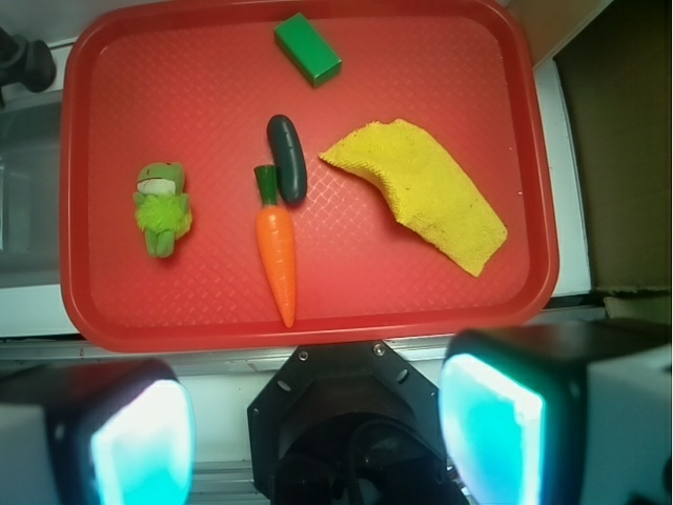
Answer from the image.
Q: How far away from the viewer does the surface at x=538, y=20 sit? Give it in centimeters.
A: 27.2
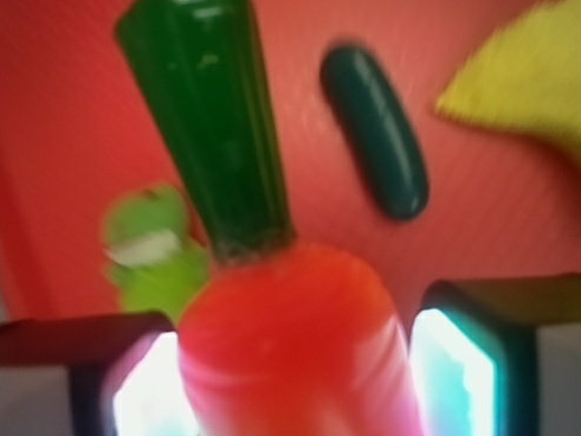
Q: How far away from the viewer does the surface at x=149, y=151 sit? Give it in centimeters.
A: 17.5
